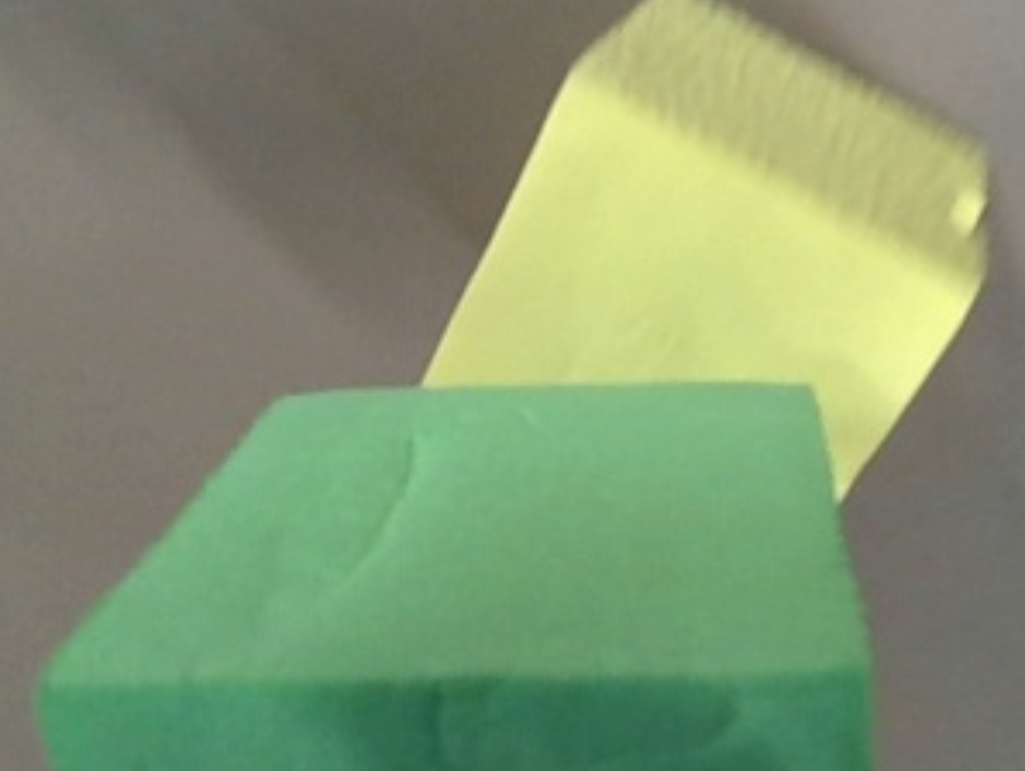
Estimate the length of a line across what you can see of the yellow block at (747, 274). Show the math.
Physical size ~ 5.7 cm
Edges: (526, 169), (933, 363)
Size in pixels = sqrt((933 - 526)**2 + (363 - 169)**2) = 451 px
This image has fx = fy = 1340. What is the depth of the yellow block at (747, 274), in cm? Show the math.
Distance = focal length * physical size / size in pixels = 1340 * 5.7 / 451 = 16.9 cm
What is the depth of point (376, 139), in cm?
23.9
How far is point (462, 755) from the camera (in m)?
0.093
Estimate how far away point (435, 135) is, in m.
0.236
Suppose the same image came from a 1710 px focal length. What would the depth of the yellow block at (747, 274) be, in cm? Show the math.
Distance = focal length * physical size / size in pixels = 1710 * 5.7 / 451 = 21.6 cm
